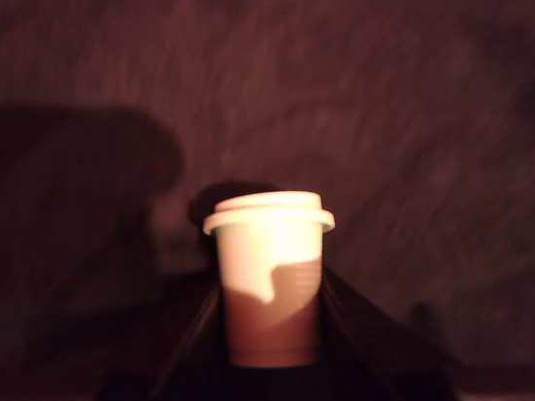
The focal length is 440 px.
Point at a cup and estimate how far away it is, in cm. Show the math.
Location: (269, 232)
Edge pixels: (267, 193), (276, 367)
Size in pixels = sqrt((276 - 267)**2 + (367 - 193)**2) = 174 px
Real size ~ 4.1 cm
Distance from the camera = focal length * real size / size in pixels = 440 * 4.1 / 174 = 10.4 cm
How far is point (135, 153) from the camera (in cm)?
15.3
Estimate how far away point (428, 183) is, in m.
0.16
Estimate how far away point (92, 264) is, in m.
0.14
